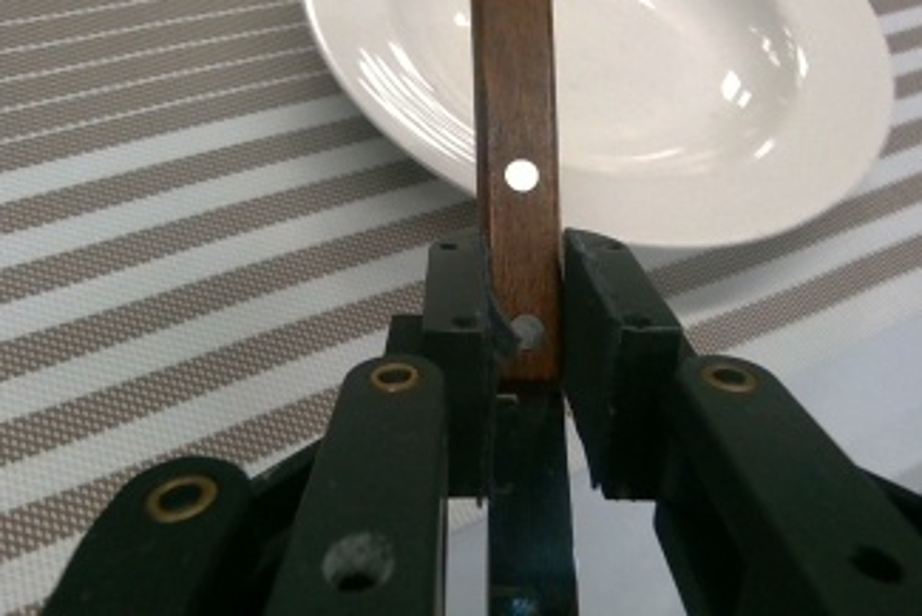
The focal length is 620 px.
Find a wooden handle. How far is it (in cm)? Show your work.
Location: (509, 168)
Edge pixels: (476, 161), (556, 158)
Size in the image = √((556 − 476)² + (161 − 158)²) = 80 px
Real size ≈ 1.4 cm
Distance from the camera = focal length × real size / size in the image = 620 × 1.4 / 80 = 10.8 cm
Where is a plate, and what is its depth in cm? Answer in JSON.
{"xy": [724, 72], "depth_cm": 24.2}
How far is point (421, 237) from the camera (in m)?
0.201
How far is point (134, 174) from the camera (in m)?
0.196
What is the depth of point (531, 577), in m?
0.086
